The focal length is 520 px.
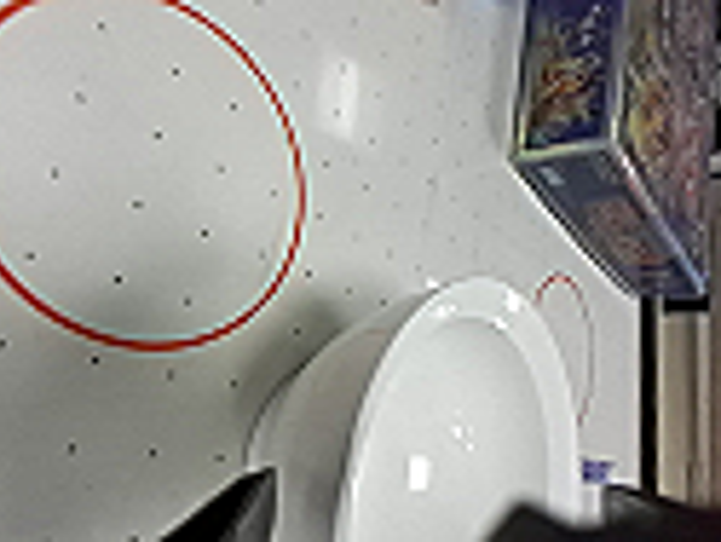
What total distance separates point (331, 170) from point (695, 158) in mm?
415

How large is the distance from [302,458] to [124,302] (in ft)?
0.25

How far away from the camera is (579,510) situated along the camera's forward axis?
220 millimetres

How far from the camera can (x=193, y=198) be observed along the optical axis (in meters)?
0.18

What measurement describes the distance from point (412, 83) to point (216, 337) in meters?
0.18

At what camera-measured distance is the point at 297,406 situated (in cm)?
15.5

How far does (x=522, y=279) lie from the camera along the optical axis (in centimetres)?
36.8

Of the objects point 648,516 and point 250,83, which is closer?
point 648,516

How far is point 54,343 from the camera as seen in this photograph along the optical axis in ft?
0.49

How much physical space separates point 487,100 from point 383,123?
4.51 inches

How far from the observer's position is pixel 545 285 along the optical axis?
39.7cm

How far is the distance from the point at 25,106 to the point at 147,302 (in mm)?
66

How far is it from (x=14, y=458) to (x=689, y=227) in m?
0.50

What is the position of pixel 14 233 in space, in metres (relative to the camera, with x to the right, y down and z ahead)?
(-0.096, -0.010, 0.143)

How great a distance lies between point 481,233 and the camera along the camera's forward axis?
33.1 cm

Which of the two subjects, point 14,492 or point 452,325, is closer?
point 14,492

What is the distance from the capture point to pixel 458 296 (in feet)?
0.56

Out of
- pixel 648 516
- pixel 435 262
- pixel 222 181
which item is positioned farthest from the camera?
pixel 435 262

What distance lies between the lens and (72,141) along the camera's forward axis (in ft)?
0.51

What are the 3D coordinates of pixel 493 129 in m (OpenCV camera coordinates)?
(0.089, -0.095, 0.351)

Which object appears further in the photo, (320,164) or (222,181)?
(320,164)

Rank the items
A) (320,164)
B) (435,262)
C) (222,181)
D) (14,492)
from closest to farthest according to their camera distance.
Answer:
(14,492), (222,181), (320,164), (435,262)

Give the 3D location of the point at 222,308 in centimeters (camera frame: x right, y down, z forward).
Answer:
(-5.0, 1.4, 18.9)
